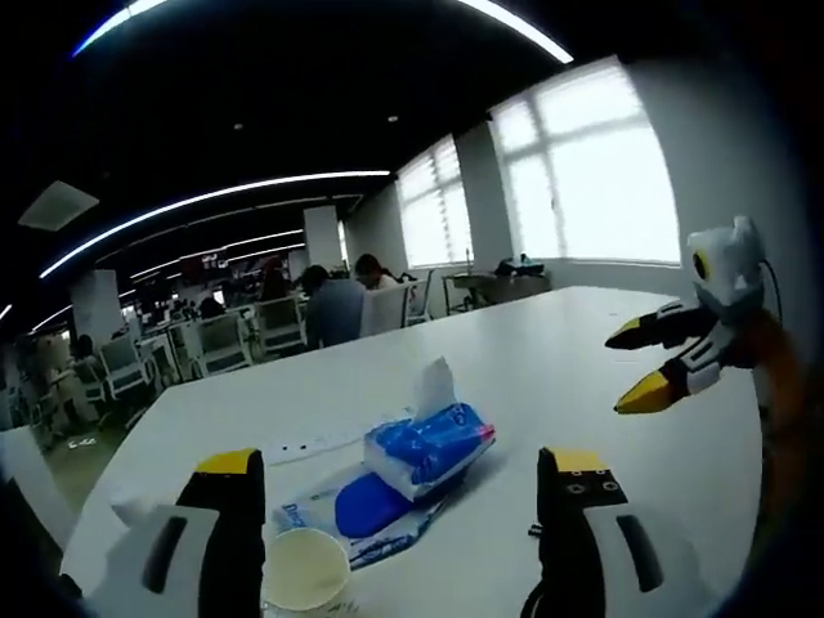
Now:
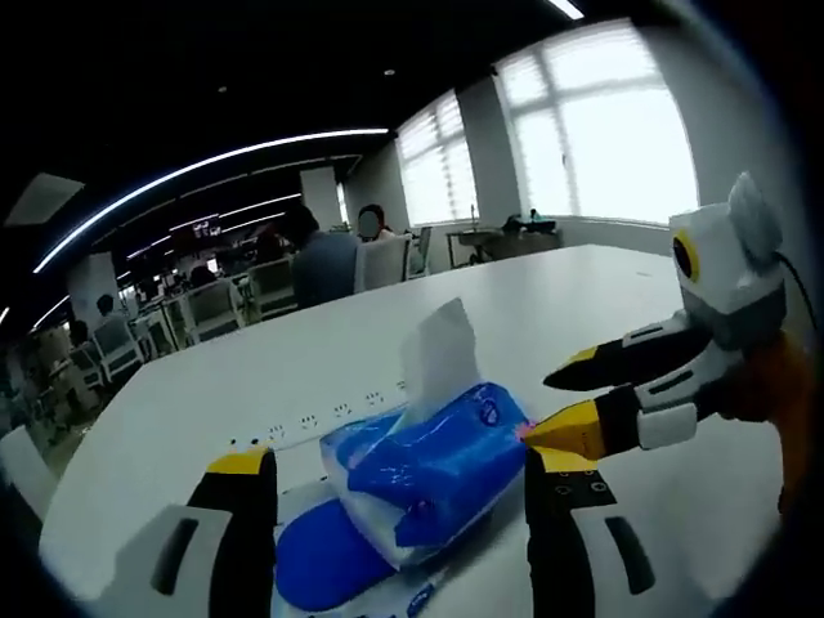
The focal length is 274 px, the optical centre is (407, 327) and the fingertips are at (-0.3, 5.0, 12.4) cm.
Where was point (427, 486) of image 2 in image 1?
[427, 450]
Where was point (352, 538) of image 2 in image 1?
[383, 491]
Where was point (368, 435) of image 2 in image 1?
[398, 427]
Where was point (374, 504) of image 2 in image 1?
[399, 464]
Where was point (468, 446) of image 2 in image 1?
[446, 432]
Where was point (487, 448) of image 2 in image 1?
[458, 434]
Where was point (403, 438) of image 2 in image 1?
[416, 427]
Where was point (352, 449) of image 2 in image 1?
[387, 435]
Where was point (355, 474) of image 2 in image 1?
[391, 446]
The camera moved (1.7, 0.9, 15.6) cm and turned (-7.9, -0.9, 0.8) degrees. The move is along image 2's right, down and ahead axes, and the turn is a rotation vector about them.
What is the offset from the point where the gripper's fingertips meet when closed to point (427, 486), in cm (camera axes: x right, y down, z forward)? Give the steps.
Same point in image 1: (427, 450)
Lens distortion: large, but it has little effect on this depth
With the camera's turn undone = (427, 450) rotated by (7.9, 0.9, -0.8) degrees = (432, 407)
Parallax in y = 407 - 486 = -79 px
Pixels from centre = 407 - 327 = 80 px
Depth = (focal length * move down - pixels from centre * move ahead) / parallax = (274 * 0.9 - 80 * 15.6) / (-79) = (246.6 - 1248) / (-79) = -1001.4 / (-79) = 12.7 cm
Right of the camera ≈ 1.1 cm
Down from the camera ≈ 8.4 cm
From the fingertips = (right, down, depth) - fingertips = (1.1, 8.4, 12.7) - (-0.3, 5.0, 12.4) = (1.4, 3.4, 0.3) cm
Between the fingers? no
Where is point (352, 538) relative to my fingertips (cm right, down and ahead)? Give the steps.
Same point in image 1: (383, 491)
Lens distortion: too large to triangulate
Depth by eye ≈ 14.3 cm
Right of the camera ≈ -3.8 cm
Down from the camera ≈ 14.5 cm
From the fingertips = (right, down, depth) - fingertips = (-3.8, 14.5, 14.3) - (-0.3, 5.0, 12.4) = (-3.5, 9.5, 1.9) cm
Between the fingers? no
